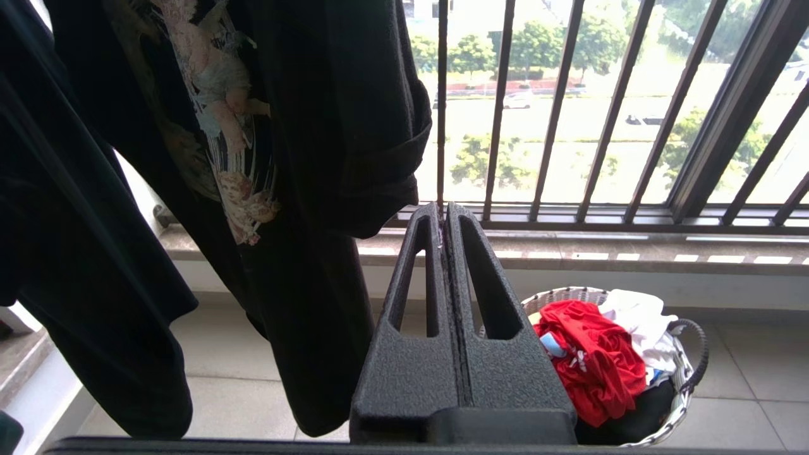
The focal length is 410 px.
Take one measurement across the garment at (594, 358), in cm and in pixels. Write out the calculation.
True size ≈ 23.9 cm
Endpoints: (566, 301), (623, 414)
Size in the image = √((623 − 566)² + (414 − 301)²) = 127 px
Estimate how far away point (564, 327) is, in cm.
73.4
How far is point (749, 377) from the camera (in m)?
1.083
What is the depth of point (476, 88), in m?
0.913
